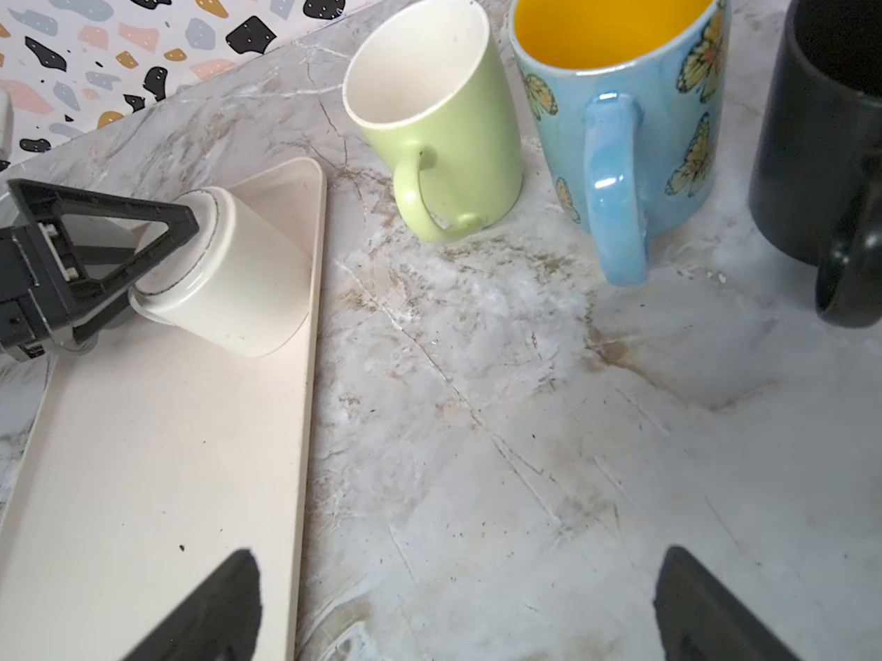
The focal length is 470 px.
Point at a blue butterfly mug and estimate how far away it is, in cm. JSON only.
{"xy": [625, 78], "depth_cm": 16.8}
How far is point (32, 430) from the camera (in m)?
0.39
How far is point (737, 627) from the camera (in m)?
0.07
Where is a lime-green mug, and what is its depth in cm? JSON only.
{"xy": [436, 120], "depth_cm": 21.8}
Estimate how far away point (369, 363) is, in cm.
29.8
